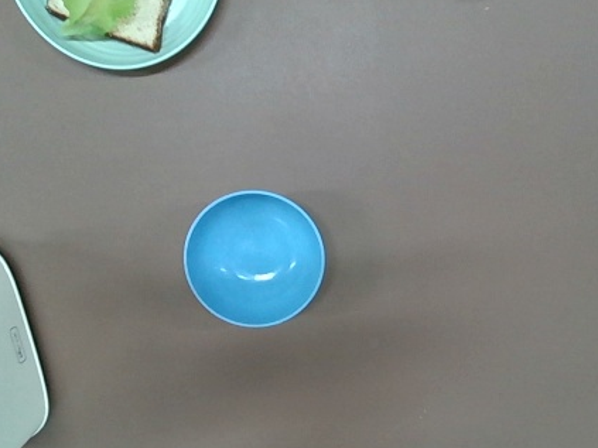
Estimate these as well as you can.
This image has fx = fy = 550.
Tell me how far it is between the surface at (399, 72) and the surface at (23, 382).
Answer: 48.8 cm
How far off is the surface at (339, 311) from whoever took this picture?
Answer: 58.9 cm
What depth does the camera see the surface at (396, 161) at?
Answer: 56.5 cm
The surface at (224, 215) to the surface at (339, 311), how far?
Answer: 16.2 cm
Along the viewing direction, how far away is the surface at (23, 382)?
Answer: 54.6 cm
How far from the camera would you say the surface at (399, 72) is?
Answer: 55.2 cm
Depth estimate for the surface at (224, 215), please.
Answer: 54.7 cm
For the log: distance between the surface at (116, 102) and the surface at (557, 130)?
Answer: 44.6 cm
